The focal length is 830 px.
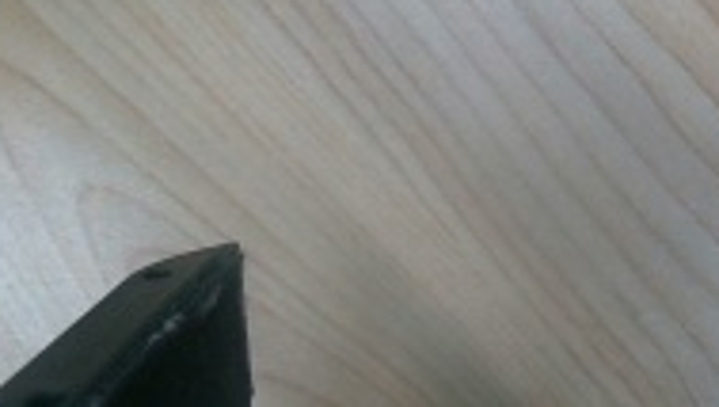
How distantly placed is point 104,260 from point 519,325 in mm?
74

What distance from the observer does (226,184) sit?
154mm

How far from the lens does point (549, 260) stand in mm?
148

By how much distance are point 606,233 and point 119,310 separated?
9.4cm

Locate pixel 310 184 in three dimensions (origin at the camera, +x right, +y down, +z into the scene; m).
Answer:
(-0.008, -0.003, 0.153)

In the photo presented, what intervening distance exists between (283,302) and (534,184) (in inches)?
1.97

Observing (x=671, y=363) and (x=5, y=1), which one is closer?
(x=671, y=363)

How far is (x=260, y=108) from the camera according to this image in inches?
6.18

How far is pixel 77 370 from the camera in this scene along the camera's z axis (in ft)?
0.238

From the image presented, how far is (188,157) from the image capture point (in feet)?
0.510

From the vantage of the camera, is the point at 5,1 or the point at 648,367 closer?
the point at 648,367

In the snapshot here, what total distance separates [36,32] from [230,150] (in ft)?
0.137

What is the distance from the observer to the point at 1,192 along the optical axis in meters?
0.156

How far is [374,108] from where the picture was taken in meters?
0.156

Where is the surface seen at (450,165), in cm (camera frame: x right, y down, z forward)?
(1.7, -0.7, 15.2)

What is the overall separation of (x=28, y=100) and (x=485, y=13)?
85 mm

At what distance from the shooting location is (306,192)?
0.501ft

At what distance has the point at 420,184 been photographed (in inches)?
5.98

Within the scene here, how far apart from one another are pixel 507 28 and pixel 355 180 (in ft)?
0.136

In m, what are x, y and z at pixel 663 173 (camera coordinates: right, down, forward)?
(0.057, -0.006, 0.150)
